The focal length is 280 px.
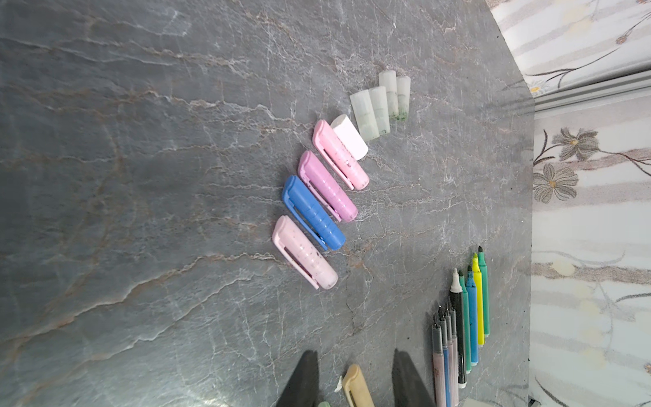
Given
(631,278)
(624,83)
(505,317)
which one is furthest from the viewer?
(624,83)

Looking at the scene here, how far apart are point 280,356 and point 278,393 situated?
2.1cm

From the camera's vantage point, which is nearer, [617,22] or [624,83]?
[617,22]

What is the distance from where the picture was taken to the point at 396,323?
0.255 meters

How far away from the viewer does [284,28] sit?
18.4cm

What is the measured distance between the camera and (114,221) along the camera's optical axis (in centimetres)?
12.9

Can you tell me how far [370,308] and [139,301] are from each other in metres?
0.162

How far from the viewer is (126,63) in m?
0.133

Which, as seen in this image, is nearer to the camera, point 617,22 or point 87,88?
point 87,88

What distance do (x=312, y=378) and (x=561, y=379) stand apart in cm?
84.4

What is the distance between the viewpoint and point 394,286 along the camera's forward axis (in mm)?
254

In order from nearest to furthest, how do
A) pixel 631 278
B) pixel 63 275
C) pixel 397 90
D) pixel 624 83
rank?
pixel 63 275
pixel 397 90
pixel 631 278
pixel 624 83

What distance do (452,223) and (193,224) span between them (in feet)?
0.968

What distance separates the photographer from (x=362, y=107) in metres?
0.216

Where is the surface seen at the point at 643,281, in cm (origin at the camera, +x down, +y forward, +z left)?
(15.8, 51.3, -68.3)

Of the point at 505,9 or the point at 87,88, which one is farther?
the point at 505,9

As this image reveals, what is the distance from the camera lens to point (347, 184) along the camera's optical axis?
0.212 metres

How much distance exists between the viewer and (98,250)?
12.6cm

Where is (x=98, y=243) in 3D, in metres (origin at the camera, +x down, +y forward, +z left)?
(0.015, 0.126, 0.092)

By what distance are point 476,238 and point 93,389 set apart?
0.411 meters

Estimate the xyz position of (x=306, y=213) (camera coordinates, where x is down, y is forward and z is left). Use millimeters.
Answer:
(6, 182, 11)

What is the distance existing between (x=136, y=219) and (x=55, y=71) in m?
0.059

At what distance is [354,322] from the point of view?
219 mm
